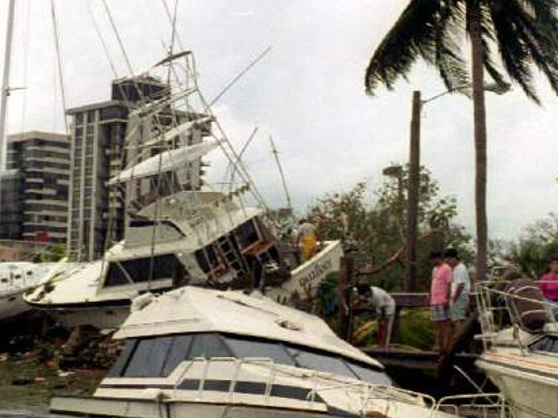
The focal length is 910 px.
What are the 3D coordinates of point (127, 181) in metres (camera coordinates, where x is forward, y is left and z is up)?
(27.50, 4.54, 0.81)

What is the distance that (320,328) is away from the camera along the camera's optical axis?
563 inches

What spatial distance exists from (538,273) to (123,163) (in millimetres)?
13398

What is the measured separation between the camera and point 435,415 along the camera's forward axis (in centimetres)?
1034

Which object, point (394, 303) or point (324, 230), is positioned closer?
point (394, 303)

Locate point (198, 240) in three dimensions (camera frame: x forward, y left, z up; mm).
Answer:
(26682, 2359, -917)

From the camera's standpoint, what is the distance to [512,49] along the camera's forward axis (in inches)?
824

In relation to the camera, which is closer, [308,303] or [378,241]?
[308,303]

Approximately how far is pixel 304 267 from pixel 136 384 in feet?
41.0

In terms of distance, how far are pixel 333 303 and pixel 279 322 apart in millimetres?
9701

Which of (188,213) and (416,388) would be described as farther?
(188,213)

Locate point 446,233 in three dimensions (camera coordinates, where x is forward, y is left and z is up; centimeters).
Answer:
(3690, -686, -100)

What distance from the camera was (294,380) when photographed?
36.2ft

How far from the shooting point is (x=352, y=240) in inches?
1309

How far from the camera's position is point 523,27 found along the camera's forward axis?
20.7 meters

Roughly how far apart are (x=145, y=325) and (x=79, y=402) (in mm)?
1506

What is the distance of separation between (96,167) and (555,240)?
35795mm

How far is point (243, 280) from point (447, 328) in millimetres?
11732

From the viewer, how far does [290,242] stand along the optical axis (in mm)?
28368

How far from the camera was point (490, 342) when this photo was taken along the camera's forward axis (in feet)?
38.7

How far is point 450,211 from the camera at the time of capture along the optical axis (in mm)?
37745

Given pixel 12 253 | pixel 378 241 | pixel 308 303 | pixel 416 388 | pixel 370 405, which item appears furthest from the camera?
pixel 12 253

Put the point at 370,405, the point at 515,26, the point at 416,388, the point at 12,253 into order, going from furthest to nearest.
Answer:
the point at 12,253
the point at 515,26
the point at 416,388
the point at 370,405
